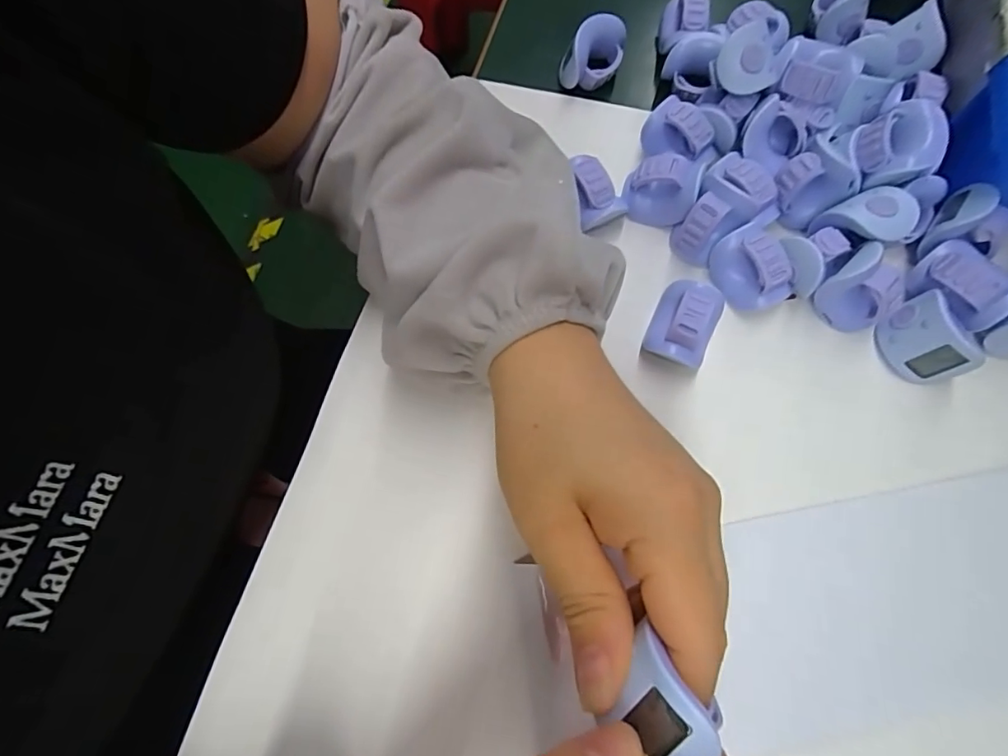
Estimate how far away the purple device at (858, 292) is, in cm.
24.2
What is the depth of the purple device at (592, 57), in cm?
29.8
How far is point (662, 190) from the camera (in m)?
0.256
